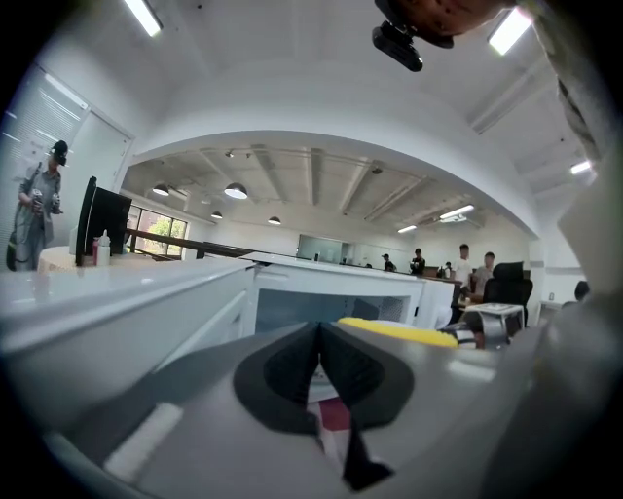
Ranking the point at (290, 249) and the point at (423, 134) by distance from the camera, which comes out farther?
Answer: Probably the point at (290, 249).
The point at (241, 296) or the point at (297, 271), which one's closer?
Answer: It's the point at (241, 296).
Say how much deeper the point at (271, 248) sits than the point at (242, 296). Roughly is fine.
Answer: Just about 437 cm.
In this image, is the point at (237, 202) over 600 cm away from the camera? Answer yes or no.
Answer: No
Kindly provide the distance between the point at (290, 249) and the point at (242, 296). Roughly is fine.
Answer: roughly 444 cm
